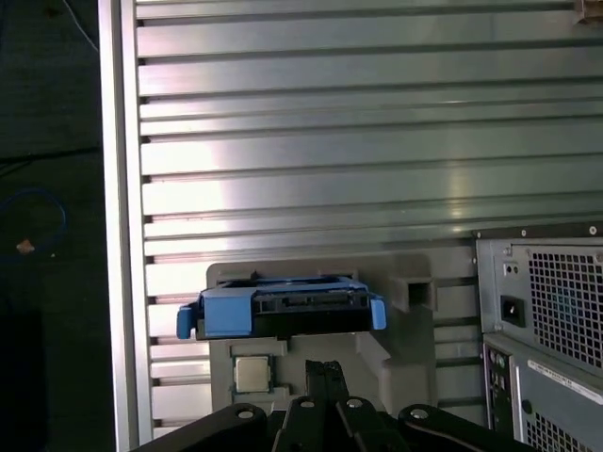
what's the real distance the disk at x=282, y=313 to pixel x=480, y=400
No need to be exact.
27 cm

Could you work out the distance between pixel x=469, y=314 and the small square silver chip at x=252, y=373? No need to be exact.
22 cm

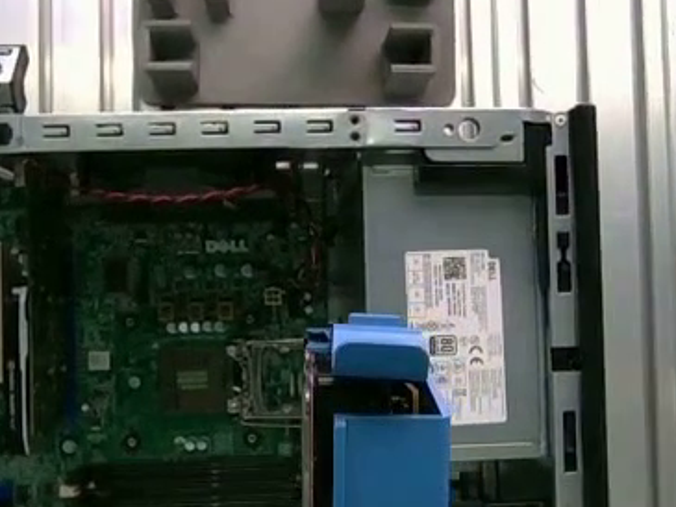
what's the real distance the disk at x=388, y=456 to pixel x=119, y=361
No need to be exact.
36 cm

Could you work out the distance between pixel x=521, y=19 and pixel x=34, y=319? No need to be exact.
36 cm

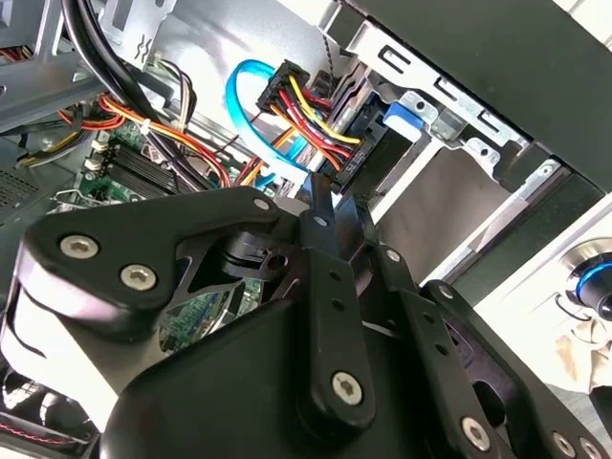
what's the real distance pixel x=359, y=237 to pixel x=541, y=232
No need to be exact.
9 cm

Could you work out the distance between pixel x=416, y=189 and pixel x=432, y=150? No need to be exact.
14 cm

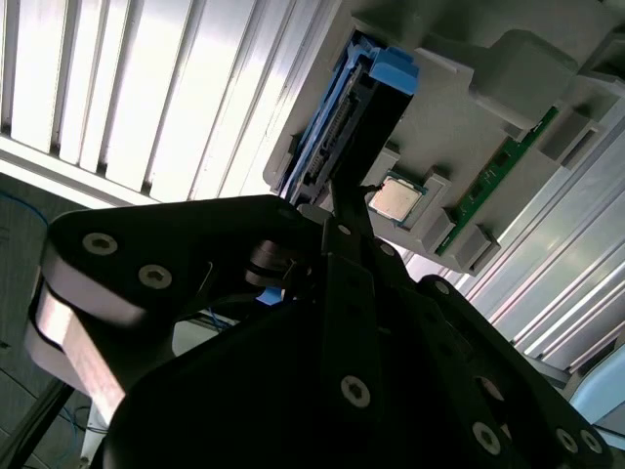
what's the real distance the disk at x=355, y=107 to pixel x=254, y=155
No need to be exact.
19 cm

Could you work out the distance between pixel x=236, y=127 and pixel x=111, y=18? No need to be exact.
11 cm

